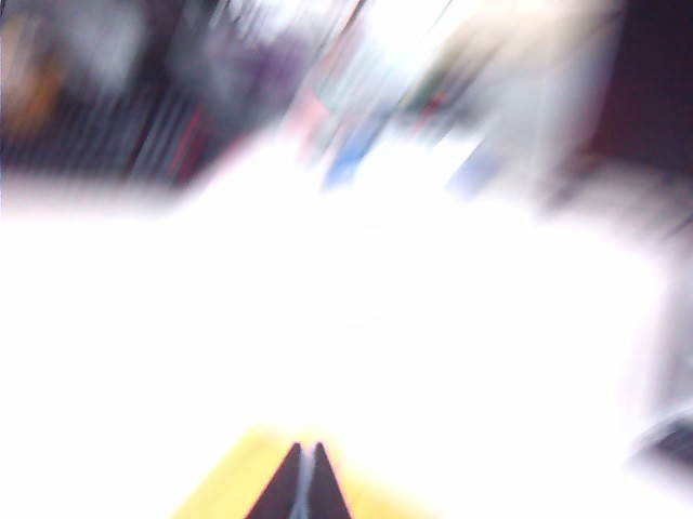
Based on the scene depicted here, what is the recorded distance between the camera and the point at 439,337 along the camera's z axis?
1.535ft

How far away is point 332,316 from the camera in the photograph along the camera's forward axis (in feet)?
1.627

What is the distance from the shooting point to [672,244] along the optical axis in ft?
1.669

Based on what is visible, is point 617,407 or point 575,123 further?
point 575,123

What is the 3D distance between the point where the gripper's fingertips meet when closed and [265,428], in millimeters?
356

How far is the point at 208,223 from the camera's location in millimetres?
603

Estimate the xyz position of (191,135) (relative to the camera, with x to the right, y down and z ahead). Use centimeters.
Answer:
(-21.4, -16.2, 65.4)

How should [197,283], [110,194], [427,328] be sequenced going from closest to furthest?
1. [427,328]
2. [197,283]
3. [110,194]

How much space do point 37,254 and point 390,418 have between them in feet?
1.547

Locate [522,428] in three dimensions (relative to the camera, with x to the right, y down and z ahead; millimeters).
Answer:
(139, 140, 405)

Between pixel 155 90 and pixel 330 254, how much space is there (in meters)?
0.400

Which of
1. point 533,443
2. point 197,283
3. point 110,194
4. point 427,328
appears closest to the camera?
point 533,443

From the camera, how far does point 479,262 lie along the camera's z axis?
521mm

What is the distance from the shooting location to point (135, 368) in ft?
1.580

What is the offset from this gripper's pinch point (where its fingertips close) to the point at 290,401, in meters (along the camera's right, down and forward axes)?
(-0.047, 0.092, 0.346)

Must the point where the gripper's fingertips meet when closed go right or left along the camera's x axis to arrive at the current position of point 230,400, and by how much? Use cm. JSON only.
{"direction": "left", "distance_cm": 10.2}

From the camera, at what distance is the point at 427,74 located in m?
0.666

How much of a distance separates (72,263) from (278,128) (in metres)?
0.325

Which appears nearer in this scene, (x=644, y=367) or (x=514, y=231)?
(x=644, y=367)

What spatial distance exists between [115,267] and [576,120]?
0.529 m

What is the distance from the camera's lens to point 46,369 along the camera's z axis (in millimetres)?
492

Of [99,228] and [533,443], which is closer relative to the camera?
[533,443]

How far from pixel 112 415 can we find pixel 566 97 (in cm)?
53.0

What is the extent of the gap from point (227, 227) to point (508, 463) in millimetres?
395

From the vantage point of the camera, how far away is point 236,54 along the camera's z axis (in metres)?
0.680

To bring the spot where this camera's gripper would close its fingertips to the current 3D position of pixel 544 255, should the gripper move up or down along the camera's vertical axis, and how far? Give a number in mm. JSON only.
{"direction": "up", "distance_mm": 39}

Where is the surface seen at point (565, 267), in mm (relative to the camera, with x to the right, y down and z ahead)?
(218, 10, 505)
